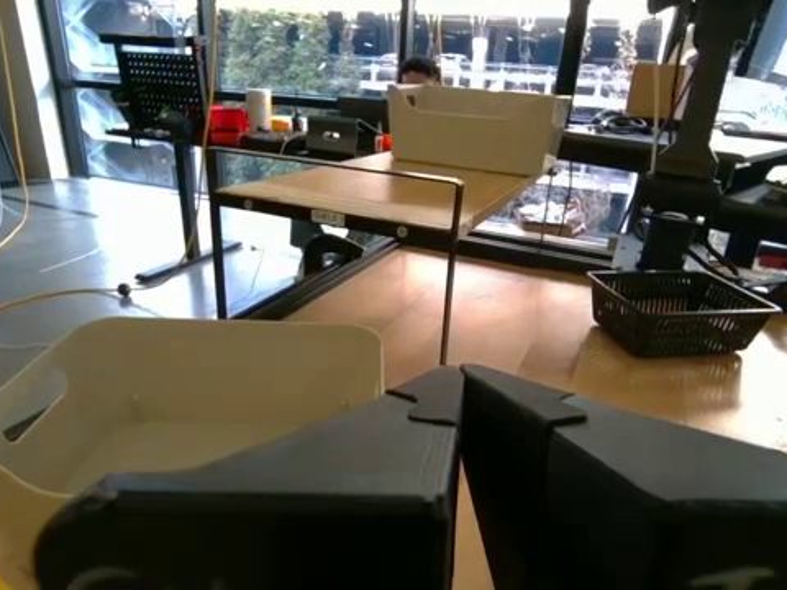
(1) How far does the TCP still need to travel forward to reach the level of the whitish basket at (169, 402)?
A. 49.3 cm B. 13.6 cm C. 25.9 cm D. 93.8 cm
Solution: C.
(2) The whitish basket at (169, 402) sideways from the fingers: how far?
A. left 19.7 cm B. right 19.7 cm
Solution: A.
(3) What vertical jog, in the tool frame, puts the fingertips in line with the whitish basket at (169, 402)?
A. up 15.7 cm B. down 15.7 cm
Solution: B.
